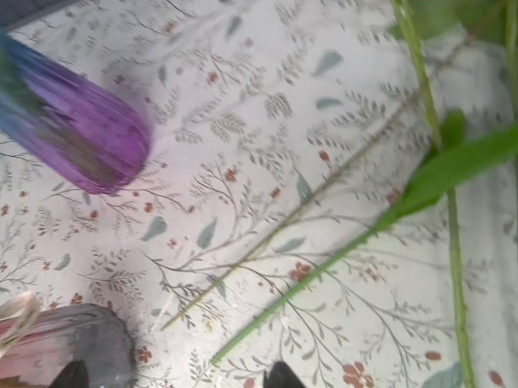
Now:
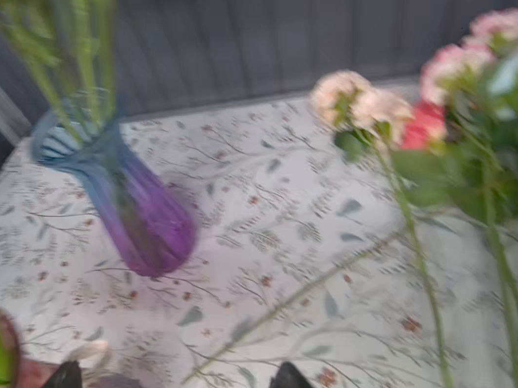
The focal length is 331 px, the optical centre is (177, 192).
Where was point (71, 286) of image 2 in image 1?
[33, 216]
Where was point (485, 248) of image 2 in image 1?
[500, 82]
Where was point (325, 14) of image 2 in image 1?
out of view
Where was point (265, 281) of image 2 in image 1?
[230, 175]
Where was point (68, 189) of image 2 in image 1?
hidden
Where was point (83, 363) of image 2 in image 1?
[12, 319]
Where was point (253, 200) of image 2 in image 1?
[212, 78]
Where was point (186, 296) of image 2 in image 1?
[147, 207]
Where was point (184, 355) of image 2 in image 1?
[152, 271]
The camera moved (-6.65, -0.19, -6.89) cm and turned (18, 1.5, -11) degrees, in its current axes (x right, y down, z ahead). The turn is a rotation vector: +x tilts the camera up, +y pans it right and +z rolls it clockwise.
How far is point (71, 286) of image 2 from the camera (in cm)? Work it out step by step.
In image 1: (33, 216)
Lens distortion: small, but non-square pixels can throw off triangulation
Depth by eye ≈ 48.8 cm
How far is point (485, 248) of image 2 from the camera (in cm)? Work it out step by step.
In image 1: (500, 82)
Lens distortion: small, but non-square pixels can throw off triangulation
Depth by eye ≈ 32.2 cm
